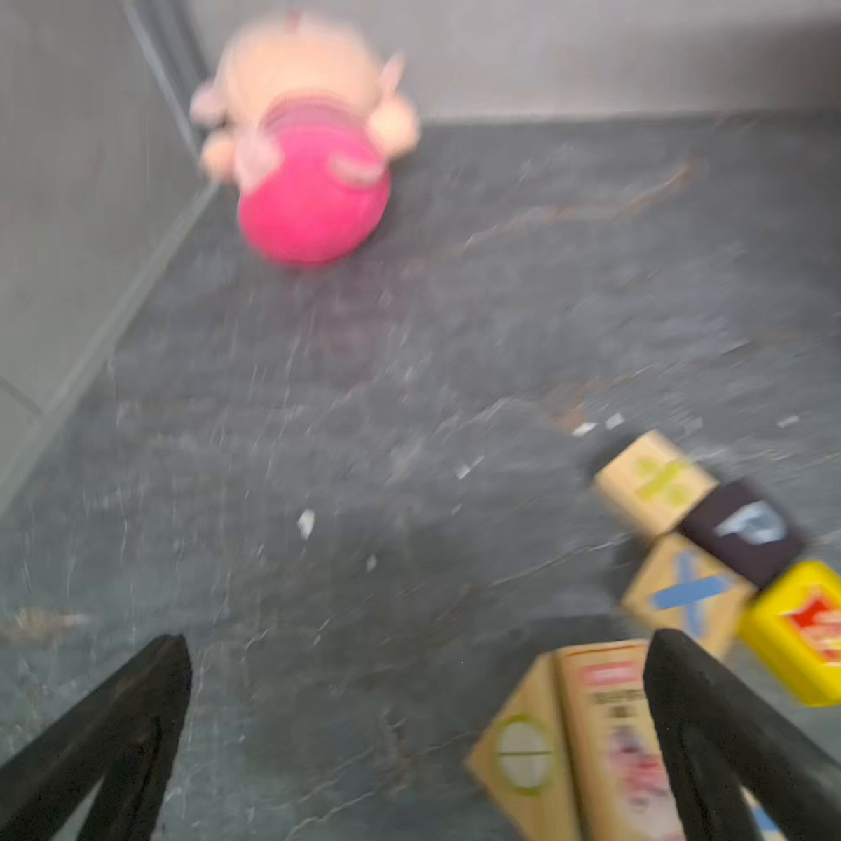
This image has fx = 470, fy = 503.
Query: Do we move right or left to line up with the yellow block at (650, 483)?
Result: I'm going with right.
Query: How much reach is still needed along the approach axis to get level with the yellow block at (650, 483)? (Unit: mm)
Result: Estimated 89 millimetres.
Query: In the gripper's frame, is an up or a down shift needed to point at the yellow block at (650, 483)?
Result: Shift down.
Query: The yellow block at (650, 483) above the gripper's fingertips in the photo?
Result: Yes.
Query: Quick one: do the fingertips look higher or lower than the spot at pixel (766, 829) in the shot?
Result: The fingertips are higher in the shot.
